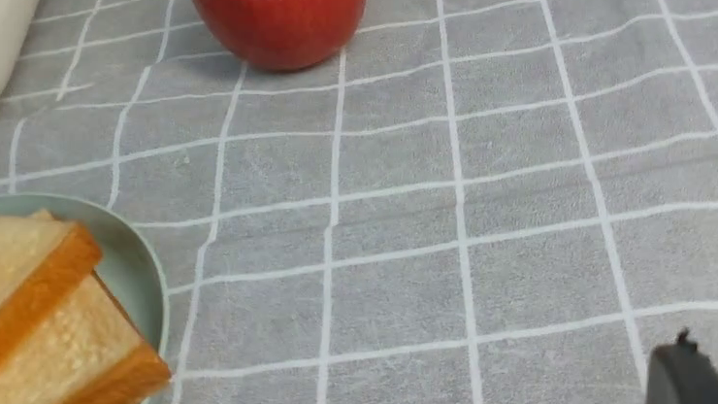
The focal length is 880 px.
Input: How far back from the lens is the plate at pixel <144, 286>? In mm, please. No need to be exact.
Output: 313 mm
Input: What is the depth value of pixel <686, 56>? In mm, please. No need to be exact.
Output: 353 mm
Input: Give me the depth of pixel <636, 346>. In mm, please. No need to be exact.
Output: 261 mm
Input: Camera distance of pixel <701, 54>? In mm, please. No need to be exact.
Output: 352 mm
